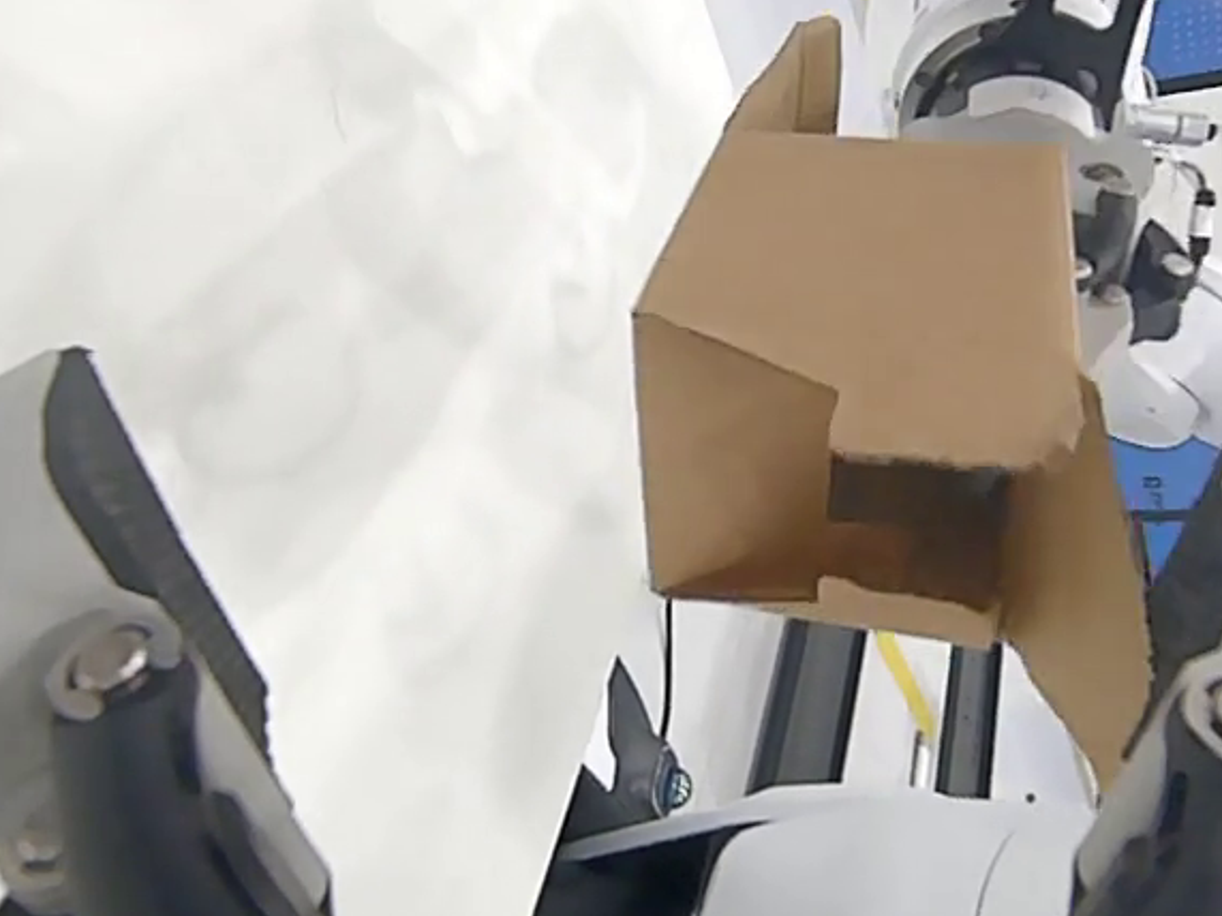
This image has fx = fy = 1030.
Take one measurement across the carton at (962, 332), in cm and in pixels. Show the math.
True span ≈ 11.4 cm
Opposite edges: (839, 624), (1043, 144)
Span in the image = √((1043 − 839)² + (624 − 144)²) = 522 px
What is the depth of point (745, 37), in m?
2.43
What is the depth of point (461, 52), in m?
0.43
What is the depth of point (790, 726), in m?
2.13
